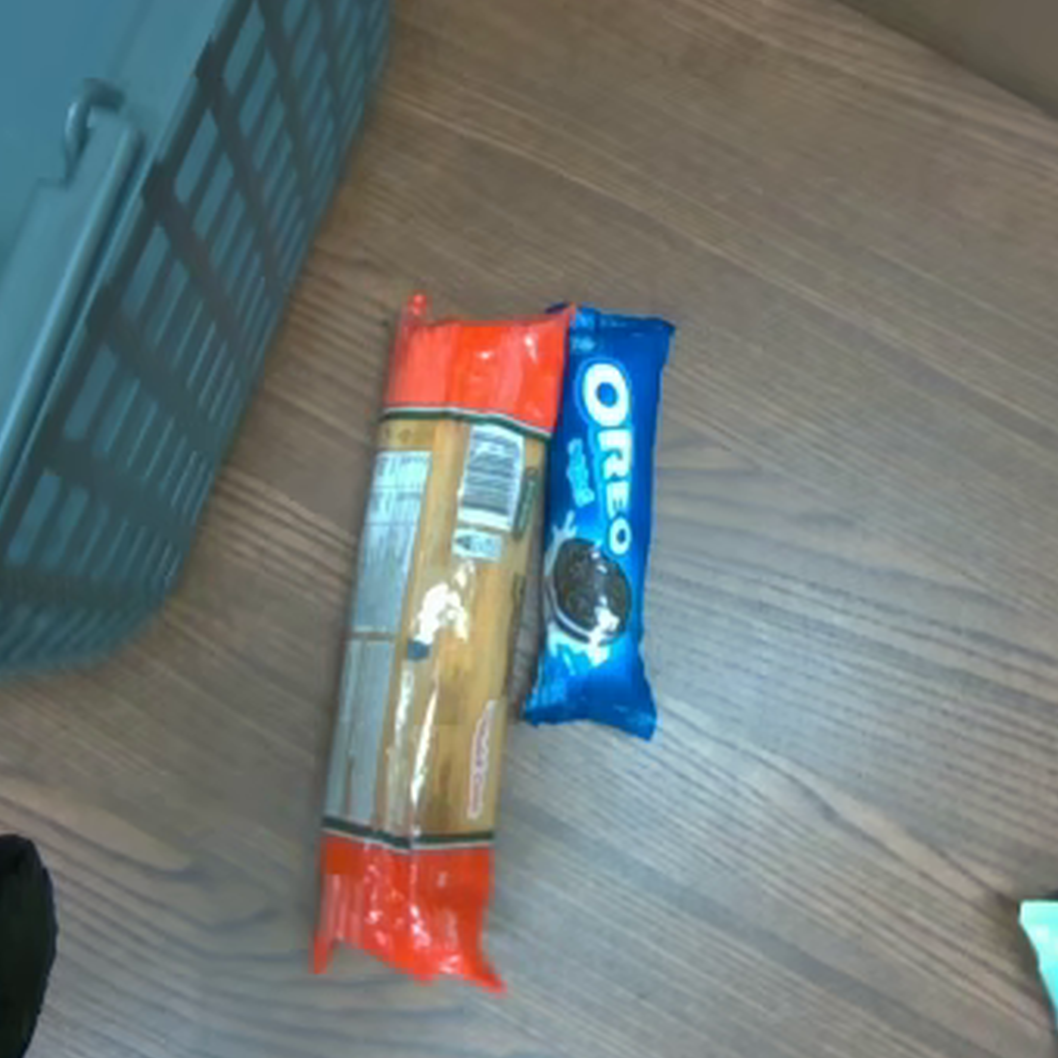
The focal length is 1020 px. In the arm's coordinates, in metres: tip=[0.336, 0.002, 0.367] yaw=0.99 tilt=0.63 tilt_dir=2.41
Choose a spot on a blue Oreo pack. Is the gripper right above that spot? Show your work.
Blue Oreo pack: pixel (595, 689)
Spot straight below the gripper: (476, 754)
Gap right in the picture ≈ 0.051 m
Gap up in the picture ≈ 0.028 m
Picture right, in the arm's axes = (cos(yaw), sin(yaw)) = (cos(0.99), sin(0.99)) = (0.549, 0.836)
Picture up, in the arm's axes = (-sin(yaw), cos(yaw)) = (-0.836, 0.549)
Move = gap right × picture right + gap up × picture up = 0.051 × (0.549, 0.836) + 0.028 × (-0.836, 0.549) = (0.005, 0.058) m
New position = tip + move = (0.336, 0.002) + (0.005, 0.058) = (0.341, 0.060) m
Distance to move = √(0.005² + 0.058²) = 0.058 m
Lined up (within 0.02 m)? 0.058 ≥ 0.02, so no
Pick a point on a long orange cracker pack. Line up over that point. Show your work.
Long orange cracker pack: pixel (477, 368)
Spot straight below the gripper: (476, 754)
Gap right in the picture ≈ -0.004 m
Gap up in the picture ≈ 0.165 m
Picture right, in the arm's axes = (cos(yaw), sin(yaw)) = (cos(0.99), sin(0.99)) = (0.549, 0.836)
Picture up, in the arm's axes = (-sin(yaw), cos(yaw)) = (-0.836, 0.549)
Move = gap right × picture right + gap up × picture up = -0.004 × (0.549, 0.836) + 0.165 × (-0.836, 0.549) = (-0.140, 0.087) m
New position = tip + move = (0.336, 0.002) + (-0.140, 0.087) = (0.196, 0.089) m
Distance to move = √((-0.140)² + 0.087²) = 0.165 m
Lined up before moving (within 0.02 m)? 0.165 ≥ 0.02, so no
